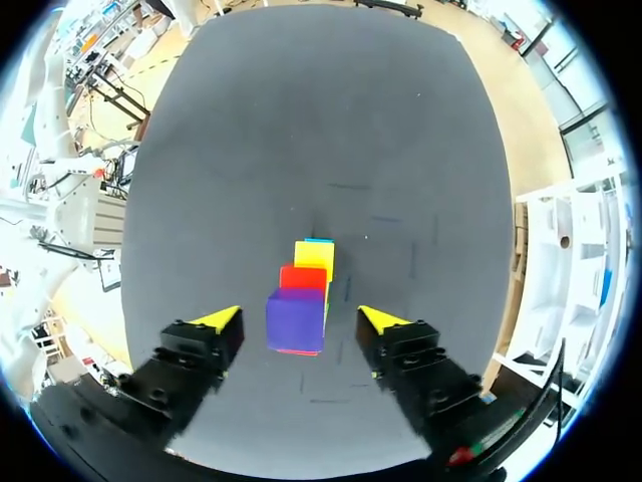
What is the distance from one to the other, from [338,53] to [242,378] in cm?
54.3

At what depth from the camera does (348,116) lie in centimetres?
25.8

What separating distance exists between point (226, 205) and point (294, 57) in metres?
0.28

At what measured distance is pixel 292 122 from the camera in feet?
0.86

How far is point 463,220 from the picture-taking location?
240 millimetres

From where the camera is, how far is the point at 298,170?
25.9 centimetres

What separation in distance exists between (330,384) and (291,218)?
0.23 m

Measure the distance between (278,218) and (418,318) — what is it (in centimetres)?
22.6

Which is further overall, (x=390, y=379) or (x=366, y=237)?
(x=366, y=237)

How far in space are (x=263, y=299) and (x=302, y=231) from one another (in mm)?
98

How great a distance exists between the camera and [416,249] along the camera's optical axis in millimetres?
244

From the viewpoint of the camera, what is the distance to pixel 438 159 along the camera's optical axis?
24.7cm

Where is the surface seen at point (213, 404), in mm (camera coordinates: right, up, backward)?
(-159, -289, -246)

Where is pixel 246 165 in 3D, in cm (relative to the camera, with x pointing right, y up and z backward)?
(-8.1, 9.1, -26.3)

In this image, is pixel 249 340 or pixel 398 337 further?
pixel 249 340

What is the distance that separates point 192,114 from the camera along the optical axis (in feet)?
0.91

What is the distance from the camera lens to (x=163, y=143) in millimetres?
277

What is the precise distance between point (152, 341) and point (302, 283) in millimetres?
332

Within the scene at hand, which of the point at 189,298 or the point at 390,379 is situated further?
the point at 189,298

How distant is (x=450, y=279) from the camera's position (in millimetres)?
238

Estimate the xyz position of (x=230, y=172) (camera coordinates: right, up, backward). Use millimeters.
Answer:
(-103, 83, -264)
